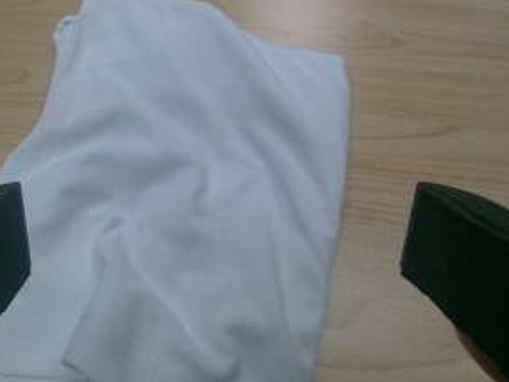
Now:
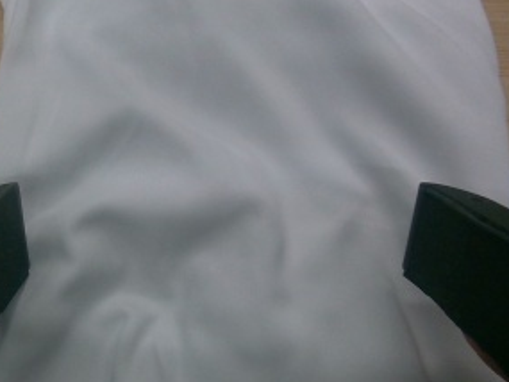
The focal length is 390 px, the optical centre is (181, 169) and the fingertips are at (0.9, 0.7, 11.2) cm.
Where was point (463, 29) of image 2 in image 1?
[329, 82]
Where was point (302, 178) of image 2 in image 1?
[220, 153]
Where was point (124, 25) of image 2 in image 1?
[127, 62]
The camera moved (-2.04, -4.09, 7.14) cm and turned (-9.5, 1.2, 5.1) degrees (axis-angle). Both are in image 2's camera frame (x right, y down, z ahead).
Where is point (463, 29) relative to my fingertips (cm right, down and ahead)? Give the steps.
Same point in image 1: (329, 82)
Lens distortion: small
With the camera's turn undone = (329, 82) rotated by (9.5, -1.2, -5.1) degrees = (316, -2)
Parallax in x = 316 − 463 = -147 px
Pixels from centre = 316 − 181 = 135 px
Depth = (focal length × move right − pixels from centre × move ahead) / parallax = (390 × (-2.04) − 135 × 7.14) / (-147) = (-795.6 − 963.9) / (-147) = -1759.5 / (-147) = 12.0 cm
Right of the camera ≈ 8.8 cm
Down from the camera ≈ -4.4 cm
Offset = (right, down, depth) − fingertips = (8.8, -4.4, 12.0) − (0.9, 0.7, 11.2) = (7.9, -5.1, 0.8) cm
Would closing now pinch that exact spot? no
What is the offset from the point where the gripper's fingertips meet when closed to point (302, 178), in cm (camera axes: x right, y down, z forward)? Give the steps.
Same point in image 1: (220, 153)
Lens distortion: small
With the camera's turn undone = (220, 153) rotated by (9.5, -1.2, -5.1) degrees = (208, 84)
Parallax in x = 208 − 302 = -94 px
Pixels from centre = 208 − 181 = 27 px
Depth = (focal length × move right − pixels from centre × move ahead) / parallax = (390 × (-2.04) − 27 × 7.14) / (-94) = (-795.6 − 192.78) / (-94) = -988.38 / (-94) = 10.5 cm
Right of the camera = (x − centre x) × depth / focal length = (302 − 181) × 10.5 / 390 = 3.3 cm
Down from the camera = (y − centre y) × depth / focal length = (178 − 169) × 10.5 / 390 = 0.2 cm
Offset = (right, down, depth) − fingertips = (3.3, 0.2, 10.5) − (0.9, 0.7, 11.2) = (2.4, -0.5, -0.7) cm
Would closing now pinch that exact spot? maybe
